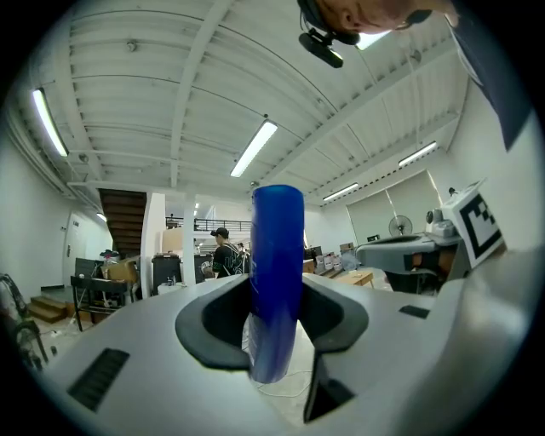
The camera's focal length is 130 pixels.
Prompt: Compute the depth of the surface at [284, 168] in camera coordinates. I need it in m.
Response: ~2.359 metres.

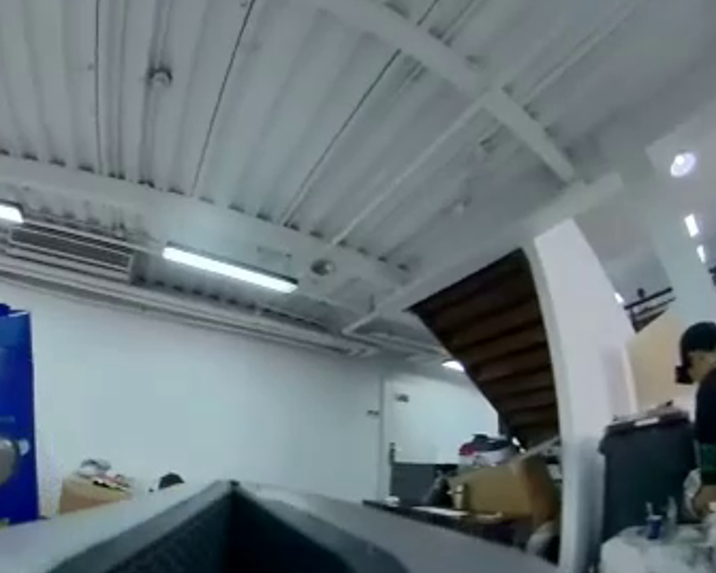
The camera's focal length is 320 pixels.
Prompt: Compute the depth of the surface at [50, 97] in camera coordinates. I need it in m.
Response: ~1.225 metres.

